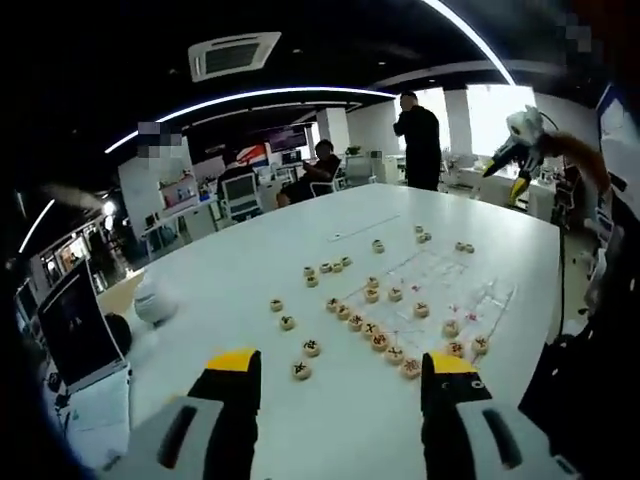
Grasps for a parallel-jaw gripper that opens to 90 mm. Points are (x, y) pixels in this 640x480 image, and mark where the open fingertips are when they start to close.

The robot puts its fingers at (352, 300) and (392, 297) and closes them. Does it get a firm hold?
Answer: No

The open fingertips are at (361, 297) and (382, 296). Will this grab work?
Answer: Yes

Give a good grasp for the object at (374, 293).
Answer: [[359, 292], [384, 301]]

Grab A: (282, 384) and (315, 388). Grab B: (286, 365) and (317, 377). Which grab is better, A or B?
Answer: B

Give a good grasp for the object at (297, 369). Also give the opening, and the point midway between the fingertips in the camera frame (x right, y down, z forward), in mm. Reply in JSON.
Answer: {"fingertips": [[286, 378], [317, 364]], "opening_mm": 48, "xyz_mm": [-45, 153, 256]}

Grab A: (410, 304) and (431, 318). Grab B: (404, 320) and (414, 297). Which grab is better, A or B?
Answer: A

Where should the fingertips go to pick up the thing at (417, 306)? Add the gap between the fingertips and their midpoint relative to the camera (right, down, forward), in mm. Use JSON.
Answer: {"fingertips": [[406, 309], [435, 312]], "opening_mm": 49, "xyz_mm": [140, 86, 319]}

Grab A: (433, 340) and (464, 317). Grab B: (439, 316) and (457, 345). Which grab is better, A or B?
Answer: A

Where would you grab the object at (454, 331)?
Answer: [[431, 323], [469, 335]]

